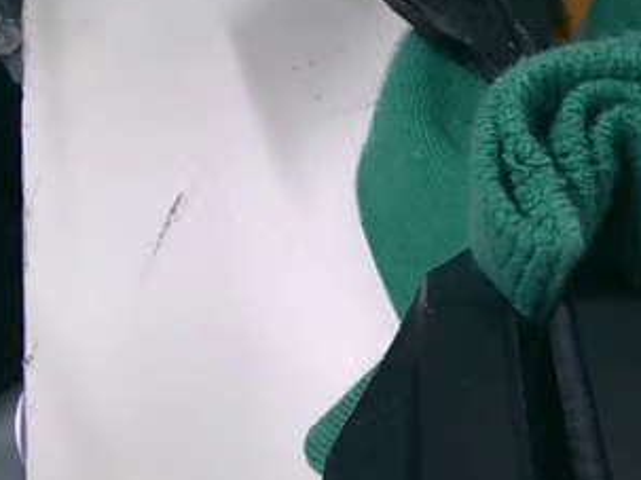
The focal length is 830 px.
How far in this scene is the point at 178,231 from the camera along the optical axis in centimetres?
20.1

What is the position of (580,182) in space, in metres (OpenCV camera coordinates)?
(0.024, -0.005, 0.073)

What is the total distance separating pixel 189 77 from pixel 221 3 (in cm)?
2.2

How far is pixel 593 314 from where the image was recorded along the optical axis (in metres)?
0.07

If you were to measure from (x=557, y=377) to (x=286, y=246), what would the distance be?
4.61 inches

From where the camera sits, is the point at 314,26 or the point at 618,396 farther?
the point at 314,26

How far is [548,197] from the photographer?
72 millimetres

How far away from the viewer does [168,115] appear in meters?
0.22

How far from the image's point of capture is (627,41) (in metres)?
0.08

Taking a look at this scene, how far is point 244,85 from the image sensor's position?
20.7 cm

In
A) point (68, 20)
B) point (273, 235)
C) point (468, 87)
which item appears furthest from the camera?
point (68, 20)

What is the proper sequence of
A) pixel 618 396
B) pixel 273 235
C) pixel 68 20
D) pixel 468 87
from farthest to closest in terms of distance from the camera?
1. pixel 68 20
2. pixel 273 235
3. pixel 468 87
4. pixel 618 396

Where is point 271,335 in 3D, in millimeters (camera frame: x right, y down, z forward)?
(-10, 19, 176)

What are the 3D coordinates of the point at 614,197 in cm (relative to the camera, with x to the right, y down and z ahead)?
(2.8, -0.4, 7.6)

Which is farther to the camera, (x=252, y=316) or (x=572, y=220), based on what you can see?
(x=252, y=316)

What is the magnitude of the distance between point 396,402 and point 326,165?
0.12m

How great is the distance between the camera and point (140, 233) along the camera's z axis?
0.679 feet

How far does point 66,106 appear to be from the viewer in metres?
0.24

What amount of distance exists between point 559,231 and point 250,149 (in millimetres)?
134

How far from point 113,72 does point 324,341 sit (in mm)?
109

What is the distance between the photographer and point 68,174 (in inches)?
9.00

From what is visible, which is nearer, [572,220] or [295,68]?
[572,220]

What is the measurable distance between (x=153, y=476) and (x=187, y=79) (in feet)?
0.32
